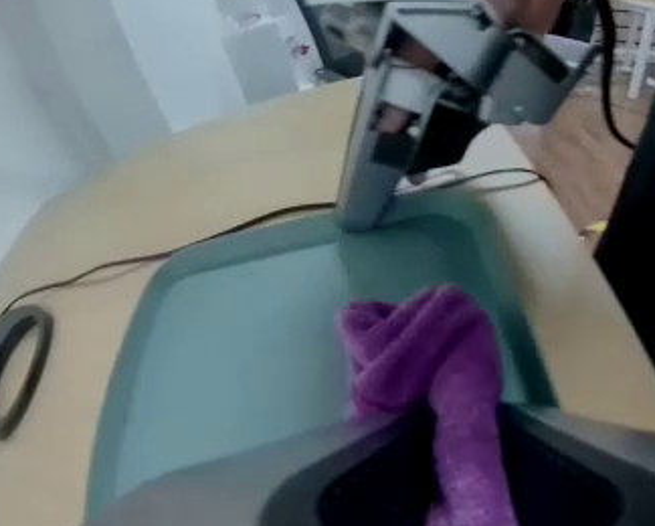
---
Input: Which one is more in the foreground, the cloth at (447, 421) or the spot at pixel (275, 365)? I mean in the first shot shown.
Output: I'd say the cloth at (447, 421).
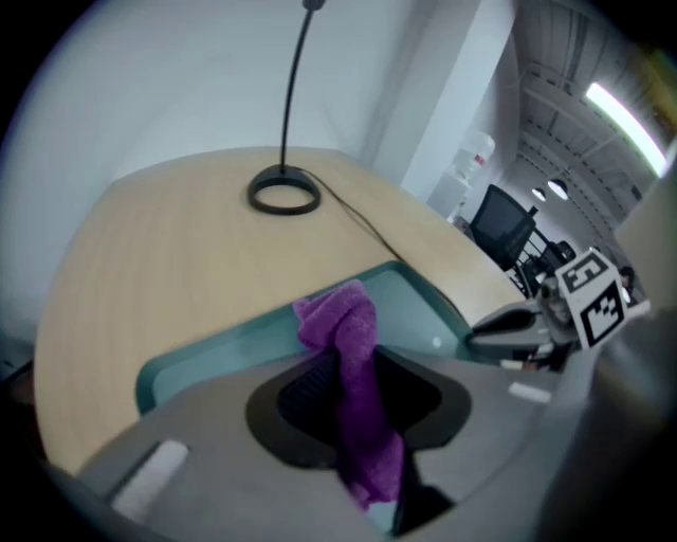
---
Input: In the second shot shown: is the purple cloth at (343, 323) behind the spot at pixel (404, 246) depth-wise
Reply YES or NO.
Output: NO
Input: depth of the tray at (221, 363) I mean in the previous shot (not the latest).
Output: The depth is 0.174 m.
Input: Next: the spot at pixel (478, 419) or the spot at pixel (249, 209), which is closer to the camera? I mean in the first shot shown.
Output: The nearer one is the spot at pixel (478, 419).
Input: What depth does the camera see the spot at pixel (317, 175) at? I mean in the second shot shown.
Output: The depth is 0.384 m.
